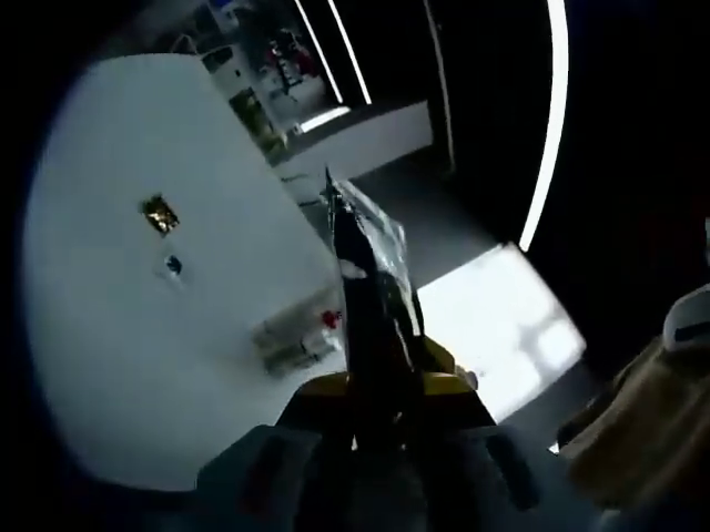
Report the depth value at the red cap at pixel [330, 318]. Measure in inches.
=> 15.5 in.
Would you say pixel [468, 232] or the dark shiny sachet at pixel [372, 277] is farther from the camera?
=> Pixel [468, 232].
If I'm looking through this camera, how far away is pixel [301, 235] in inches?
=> 40.5 in.
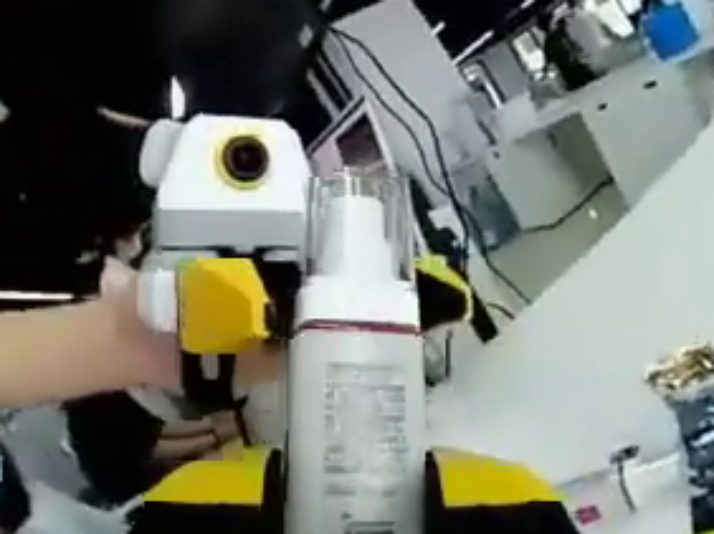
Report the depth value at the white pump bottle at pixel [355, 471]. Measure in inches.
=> 3.9 in.
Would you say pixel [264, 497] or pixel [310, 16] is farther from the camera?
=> Pixel [310, 16].
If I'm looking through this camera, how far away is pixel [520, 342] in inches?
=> 25.7 in.
